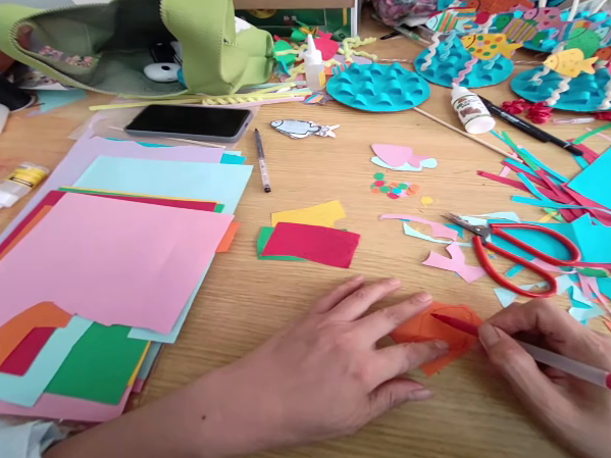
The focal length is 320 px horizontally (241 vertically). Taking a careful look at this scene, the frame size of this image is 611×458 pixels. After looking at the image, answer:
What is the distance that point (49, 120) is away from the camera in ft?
1.620

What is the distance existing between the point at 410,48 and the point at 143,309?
614 millimetres

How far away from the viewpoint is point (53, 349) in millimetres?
306

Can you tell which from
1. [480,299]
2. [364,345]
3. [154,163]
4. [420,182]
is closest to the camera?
[364,345]

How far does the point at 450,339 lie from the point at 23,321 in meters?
0.364

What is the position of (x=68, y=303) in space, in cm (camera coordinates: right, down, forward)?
(-21.1, 8.4, 32.1)

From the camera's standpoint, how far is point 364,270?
1.008 feet

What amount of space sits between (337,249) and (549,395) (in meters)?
0.184

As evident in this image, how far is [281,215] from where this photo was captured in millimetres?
345

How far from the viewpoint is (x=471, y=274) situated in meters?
0.293

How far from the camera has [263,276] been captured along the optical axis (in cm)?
31.9

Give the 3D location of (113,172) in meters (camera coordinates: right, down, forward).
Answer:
(-0.235, -0.092, 0.391)

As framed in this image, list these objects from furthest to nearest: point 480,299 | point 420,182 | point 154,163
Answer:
point 154,163, point 420,182, point 480,299

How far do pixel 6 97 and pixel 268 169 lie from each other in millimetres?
485

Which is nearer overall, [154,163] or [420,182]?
[420,182]

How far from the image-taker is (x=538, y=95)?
369 millimetres

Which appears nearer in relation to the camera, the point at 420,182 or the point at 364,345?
the point at 364,345

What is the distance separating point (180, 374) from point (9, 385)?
0.131 meters

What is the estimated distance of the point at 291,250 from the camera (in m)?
0.325

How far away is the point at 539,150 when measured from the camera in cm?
34.3

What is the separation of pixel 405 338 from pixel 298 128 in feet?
1.065

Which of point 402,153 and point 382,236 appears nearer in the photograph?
point 382,236

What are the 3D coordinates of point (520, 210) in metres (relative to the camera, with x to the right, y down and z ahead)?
(0.217, -0.025, 0.313)
